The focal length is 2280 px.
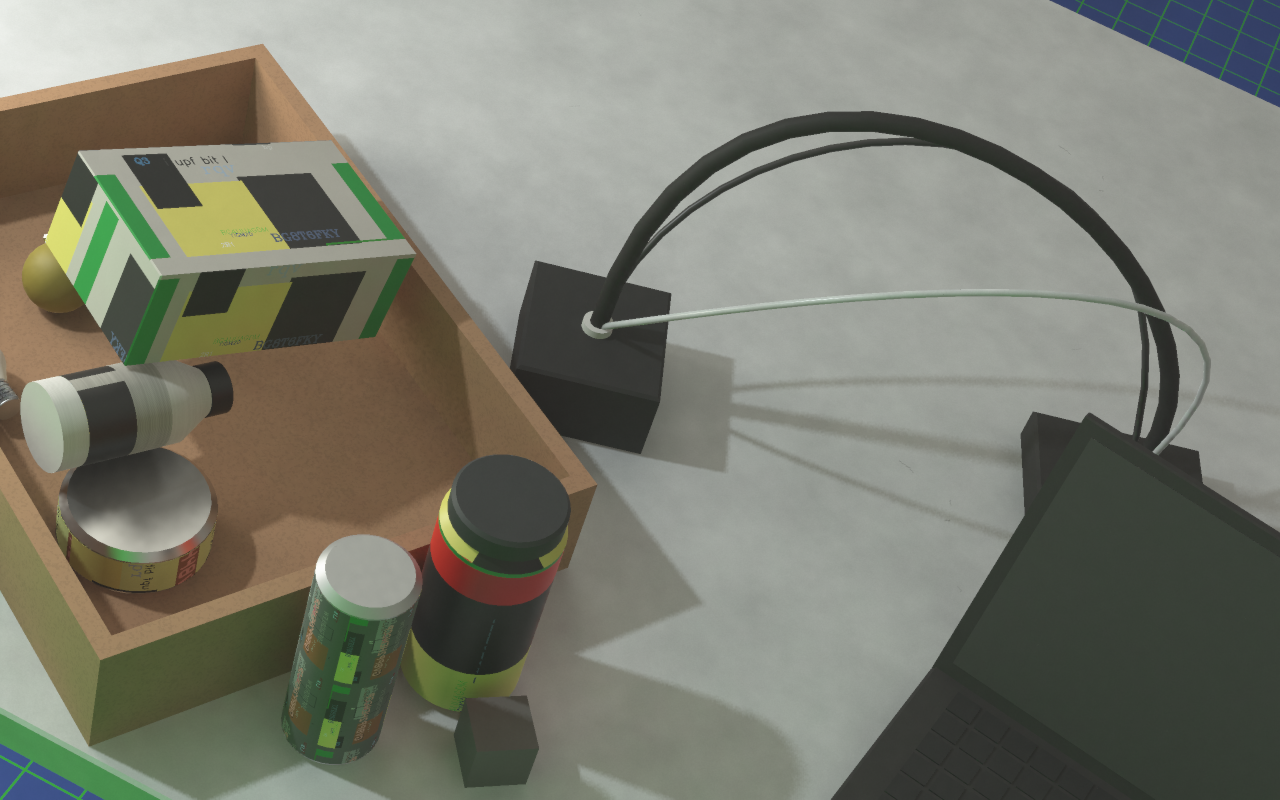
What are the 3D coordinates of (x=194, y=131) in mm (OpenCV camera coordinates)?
(-287, -173, 1474)

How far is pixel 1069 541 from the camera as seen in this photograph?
4.167ft

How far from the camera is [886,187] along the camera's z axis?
5.411 ft

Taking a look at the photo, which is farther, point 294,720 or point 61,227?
point 61,227

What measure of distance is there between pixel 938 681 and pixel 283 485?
396mm

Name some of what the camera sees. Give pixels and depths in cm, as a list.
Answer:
- box [226,248]: 123.5 cm
- jar [486,580]: 115.6 cm

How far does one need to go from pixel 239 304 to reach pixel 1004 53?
0.782 metres

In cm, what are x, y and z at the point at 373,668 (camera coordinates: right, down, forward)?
(-13.3, 13.4, 113.8)

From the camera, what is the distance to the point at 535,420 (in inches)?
51.21

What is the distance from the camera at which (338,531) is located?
130.4cm

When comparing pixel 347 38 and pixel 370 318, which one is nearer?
pixel 370 318

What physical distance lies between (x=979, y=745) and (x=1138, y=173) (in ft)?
1.974

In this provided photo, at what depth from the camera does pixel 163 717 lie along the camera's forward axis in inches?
46.93

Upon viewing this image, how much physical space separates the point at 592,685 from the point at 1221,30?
2525 millimetres

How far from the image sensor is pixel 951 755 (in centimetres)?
129.1

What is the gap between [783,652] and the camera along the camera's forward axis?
1.328 meters

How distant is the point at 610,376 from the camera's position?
1.374 meters

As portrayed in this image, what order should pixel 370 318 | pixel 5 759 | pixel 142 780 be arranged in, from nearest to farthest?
pixel 142 780
pixel 370 318
pixel 5 759
